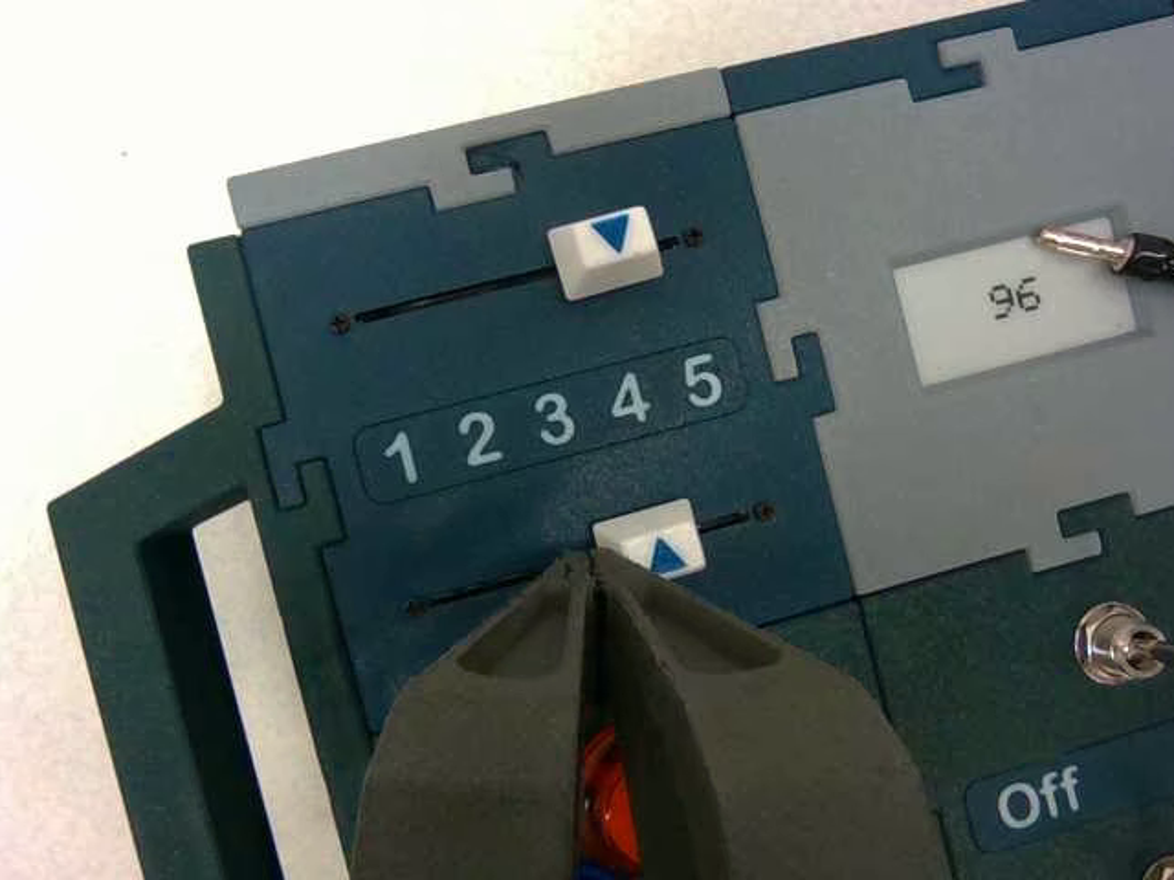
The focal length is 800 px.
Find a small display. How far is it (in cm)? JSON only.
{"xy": [1007, 303], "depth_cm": 16.3}
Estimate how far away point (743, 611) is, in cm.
15.6
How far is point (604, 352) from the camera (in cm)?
15.5
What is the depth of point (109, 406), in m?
0.234
